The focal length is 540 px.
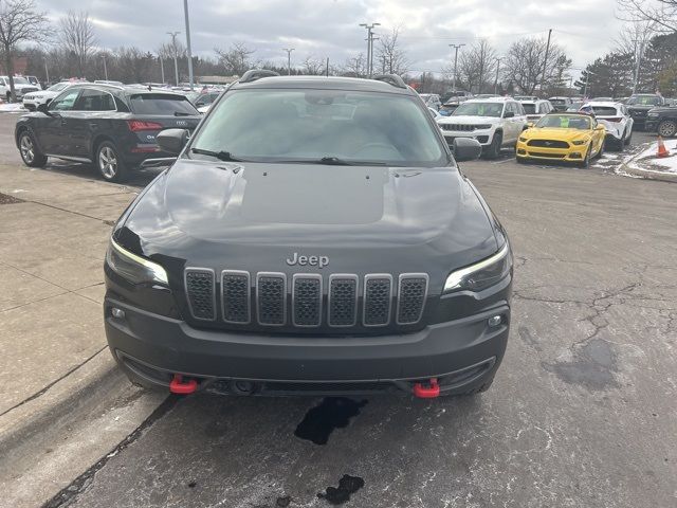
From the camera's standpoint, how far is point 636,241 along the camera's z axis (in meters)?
7.08

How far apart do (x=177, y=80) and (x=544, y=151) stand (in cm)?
5969

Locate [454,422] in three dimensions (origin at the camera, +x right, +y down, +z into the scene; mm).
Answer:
(647, 942, 3014)

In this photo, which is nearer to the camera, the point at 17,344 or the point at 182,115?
the point at 17,344

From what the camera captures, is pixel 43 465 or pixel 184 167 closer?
pixel 43 465

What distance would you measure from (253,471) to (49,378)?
1.43 m

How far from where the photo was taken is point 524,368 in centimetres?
365

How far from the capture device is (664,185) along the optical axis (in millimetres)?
12430

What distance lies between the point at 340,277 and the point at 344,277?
0.02 meters

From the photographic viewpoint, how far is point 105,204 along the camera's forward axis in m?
7.55

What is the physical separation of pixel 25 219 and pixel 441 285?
6010 mm

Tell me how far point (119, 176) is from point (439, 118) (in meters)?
11.4

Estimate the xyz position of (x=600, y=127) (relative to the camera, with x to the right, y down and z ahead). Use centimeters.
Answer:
(819, -395, 1688)

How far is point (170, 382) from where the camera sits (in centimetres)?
248

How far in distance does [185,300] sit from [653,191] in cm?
1192

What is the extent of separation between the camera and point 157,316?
7.97 feet

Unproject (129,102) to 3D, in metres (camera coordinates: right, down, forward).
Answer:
(-3.67, -2.66, 9.47)

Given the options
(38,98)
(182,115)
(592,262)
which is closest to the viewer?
(592,262)

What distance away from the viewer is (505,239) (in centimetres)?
283

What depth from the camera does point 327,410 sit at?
123 inches

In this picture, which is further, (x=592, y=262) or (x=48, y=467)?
(x=592, y=262)

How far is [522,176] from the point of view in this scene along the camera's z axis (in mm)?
13211

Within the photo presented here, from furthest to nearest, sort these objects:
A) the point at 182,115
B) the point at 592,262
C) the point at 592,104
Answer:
the point at 592,104 > the point at 182,115 > the point at 592,262
